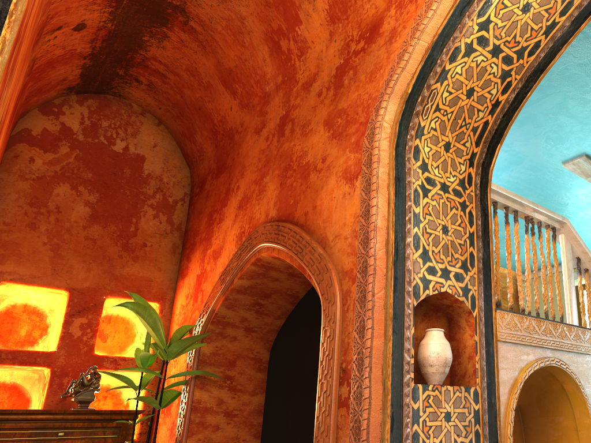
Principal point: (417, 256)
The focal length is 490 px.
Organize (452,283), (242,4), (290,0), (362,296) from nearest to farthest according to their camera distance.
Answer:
(362,296), (452,283), (290,0), (242,4)

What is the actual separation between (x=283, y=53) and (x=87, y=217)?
3.23 meters

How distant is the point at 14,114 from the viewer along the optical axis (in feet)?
16.1

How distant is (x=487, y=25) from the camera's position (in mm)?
3552

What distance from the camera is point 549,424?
480 cm

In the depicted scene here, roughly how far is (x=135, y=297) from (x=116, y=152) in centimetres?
238

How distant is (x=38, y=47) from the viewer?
4.63 meters

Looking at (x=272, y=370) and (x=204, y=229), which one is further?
(x=204, y=229)

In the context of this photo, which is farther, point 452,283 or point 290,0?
point 290,0

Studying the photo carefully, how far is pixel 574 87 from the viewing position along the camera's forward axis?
5.17 meters

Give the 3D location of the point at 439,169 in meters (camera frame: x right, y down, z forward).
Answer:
(0.19, -0.68, 3.82)

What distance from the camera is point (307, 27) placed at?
15.2ft

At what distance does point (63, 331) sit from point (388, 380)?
461cm

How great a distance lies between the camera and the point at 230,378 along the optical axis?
18.0ft

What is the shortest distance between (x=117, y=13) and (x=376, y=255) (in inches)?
164

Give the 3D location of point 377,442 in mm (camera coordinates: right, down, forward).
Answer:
(-193, 1082, 2868)

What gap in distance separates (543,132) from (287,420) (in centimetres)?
440

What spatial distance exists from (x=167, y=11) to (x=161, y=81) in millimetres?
1229

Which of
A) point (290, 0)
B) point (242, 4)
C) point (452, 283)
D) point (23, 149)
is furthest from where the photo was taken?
point (23, 149)

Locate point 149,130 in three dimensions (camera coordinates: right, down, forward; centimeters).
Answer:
(-366, -174, 673)

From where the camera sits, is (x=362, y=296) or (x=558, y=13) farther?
(x=558, y=13)

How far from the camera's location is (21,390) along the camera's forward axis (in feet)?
19.1

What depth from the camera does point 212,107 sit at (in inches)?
240
